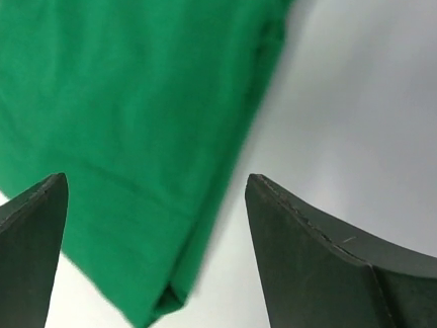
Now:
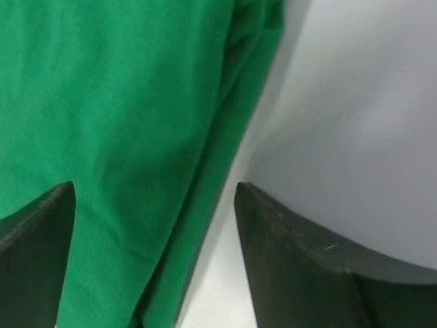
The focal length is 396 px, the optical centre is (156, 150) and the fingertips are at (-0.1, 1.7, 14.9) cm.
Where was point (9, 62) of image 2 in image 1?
[39, 67]
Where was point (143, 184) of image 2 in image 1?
[185, 158]
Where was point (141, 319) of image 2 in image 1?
[173, 274]
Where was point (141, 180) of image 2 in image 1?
[182, 156]
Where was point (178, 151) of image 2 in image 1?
[215, 130]
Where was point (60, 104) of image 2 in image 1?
[101, 99]
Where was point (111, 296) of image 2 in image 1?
[158, 249]
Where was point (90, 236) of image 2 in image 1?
[134, 205]
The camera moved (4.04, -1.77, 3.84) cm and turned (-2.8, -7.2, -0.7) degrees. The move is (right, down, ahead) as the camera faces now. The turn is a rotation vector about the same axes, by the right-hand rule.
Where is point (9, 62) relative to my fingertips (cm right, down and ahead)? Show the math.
Same point in image 1: (39, 67)
Lens distortion: small
Corrected for the turn = (39, 67) rotated by (2.8, 7.2, 0.7) degrees = (92, 48)
Parallax in x = 92 - 9 = 83 px
Pixels from centre = 92 - 156 = -64 px
Depth = (focal length · move right - pixels from centre · move ahead) / parallax = (396 · 4.04 - (-64) · 3.84) / 83 = (1599.84 - (-245.76)) / 83 = 1845.6 / 83 = 22.2 cm
Right of the camera = (x - centre x) · depth / focal length = (9 - 156) · 22.2 / 396 = -8.2 cm
Down from the camera = (y - centre y) · depth / focal length = (62 - 150) · 22.2 / 396 = -4.9 cm
From the fingertips = (right, down, depth) - fingertips = (-8.2, -4.9, 22.2) - (-0.1, 1.7, 14.9) = (-8.1, -6.6, 7.3) cm
Would closing now pinch that exact spot? no
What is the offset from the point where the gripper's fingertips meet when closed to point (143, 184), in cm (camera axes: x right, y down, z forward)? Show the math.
Same point in image 1: (185, 158)
Lens distortion: small
Corrected for the turn = (185, 158) rotated by (2.8, 7.2, 0.7) degrees = (236, 139)
Parallax in x = 236 - 143 = 93 px
Pixels from centre = 236 - 156 = 80 px
Depth = (focal length · move right - pixels from centre · move ahead) / parallax = (396 · 4.04 - 80 · 3.84) / 93 = (1599.84 - 307.2) / 93 = 1292.64 / 93 = 13.9 cm
Right of the camera = (x - centre x) · depth / focal length = (143 - 156) · 13.9 / 396 = -0.5 cm
Down from the camera = (y - centre y) · depth / focal length = (184 - 150) · 13.9 / 396 = 1.2 cm
From the fingertips = (right, down, depth) - fingertips = (-0.5, 1.2, 13.9) - (-0.1, 1.7, 14.9) = (-0.4, -0.5, -1.0) cm
Would closing now pinch that exact spot? maybe
